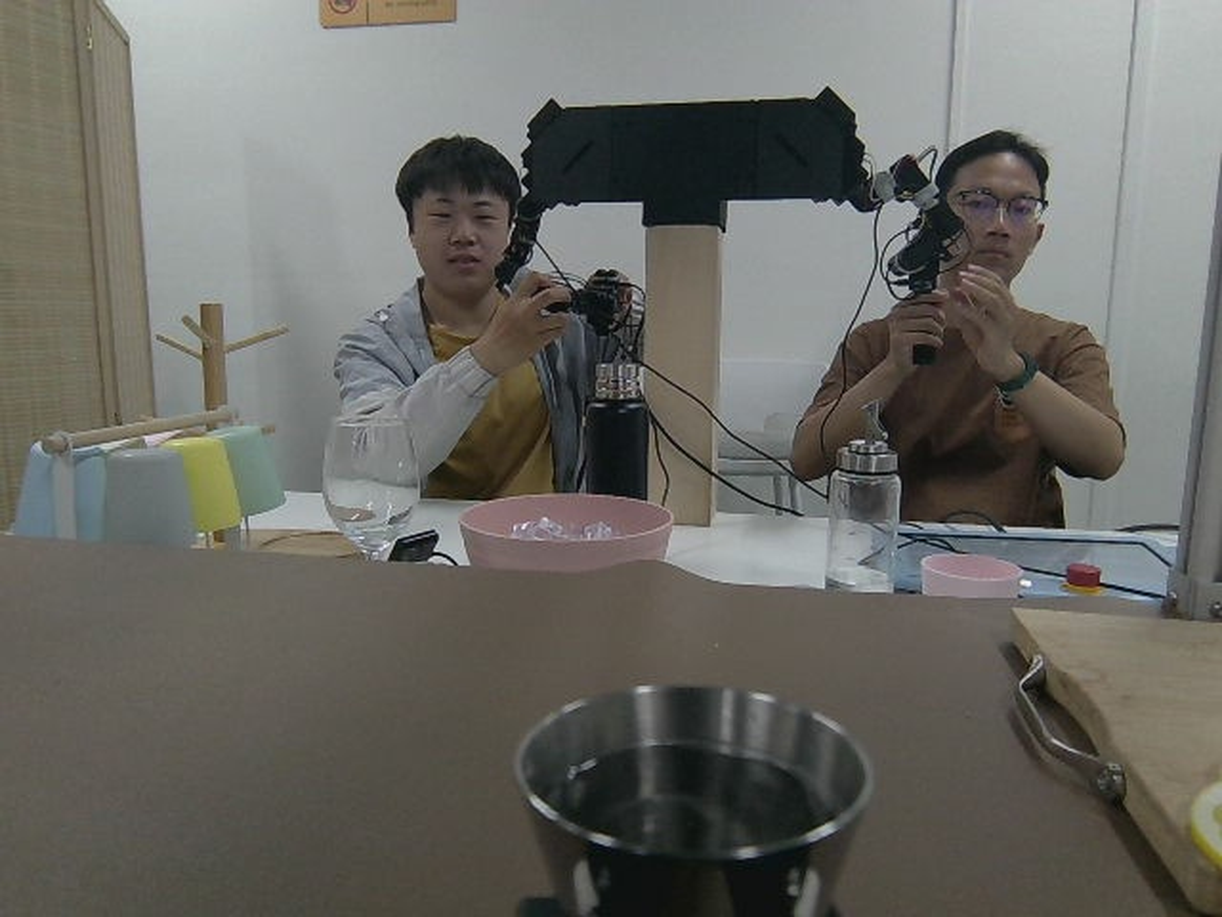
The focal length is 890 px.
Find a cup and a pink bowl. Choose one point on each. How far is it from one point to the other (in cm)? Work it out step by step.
Cup: at (680, 801), depth ≈ 23.3 cm
Pink bowl: at (558, 554), depth ≈ 71.6 cm
Gap in the image plane ≈ 6.3 cm
Depth gap = 71.6 - 23.3 = 48.3 cm
Straight-line distance = √(gap in the image plane² + depth gap²) = √(6.3² + 48.3²) = 48.7 cm
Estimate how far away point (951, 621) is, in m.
0.512
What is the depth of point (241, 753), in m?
0.356
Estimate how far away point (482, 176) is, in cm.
126.7
